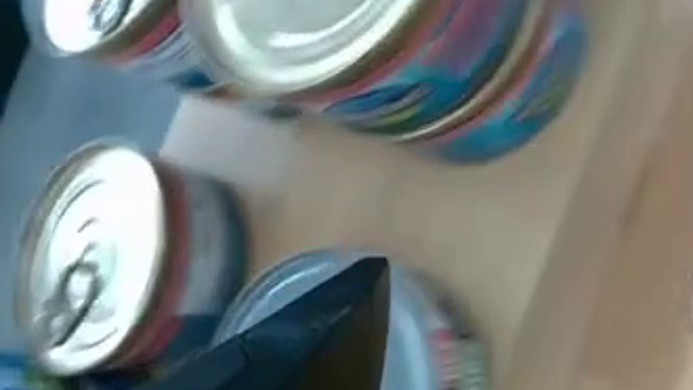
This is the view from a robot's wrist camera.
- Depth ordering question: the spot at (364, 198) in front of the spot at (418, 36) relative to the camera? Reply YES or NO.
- NO.
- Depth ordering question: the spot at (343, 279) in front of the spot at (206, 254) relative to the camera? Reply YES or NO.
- YES.
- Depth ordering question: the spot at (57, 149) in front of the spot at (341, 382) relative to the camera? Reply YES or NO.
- NO.
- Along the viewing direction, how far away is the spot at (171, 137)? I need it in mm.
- Close to 323 mm.
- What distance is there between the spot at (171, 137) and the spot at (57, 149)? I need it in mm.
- Roughly 2092 mm.
